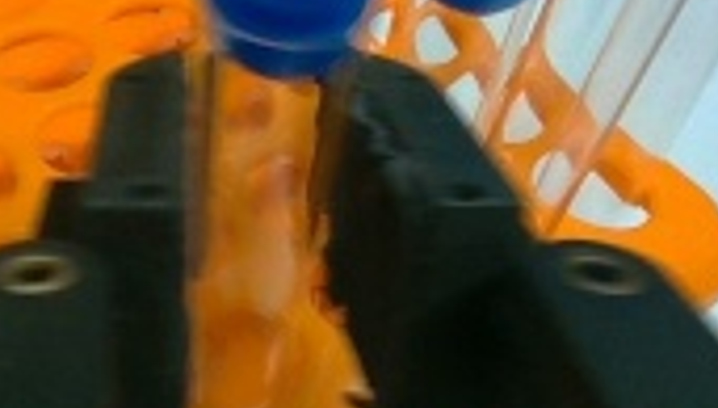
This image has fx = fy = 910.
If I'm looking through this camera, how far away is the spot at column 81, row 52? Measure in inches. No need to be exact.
6 in
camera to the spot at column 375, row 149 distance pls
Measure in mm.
77 mm
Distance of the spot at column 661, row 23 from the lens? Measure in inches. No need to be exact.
4 in
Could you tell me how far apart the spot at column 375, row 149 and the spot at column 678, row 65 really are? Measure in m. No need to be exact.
0.08 m
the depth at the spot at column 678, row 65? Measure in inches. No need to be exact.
6 in
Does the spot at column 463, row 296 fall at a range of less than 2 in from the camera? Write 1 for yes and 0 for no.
0
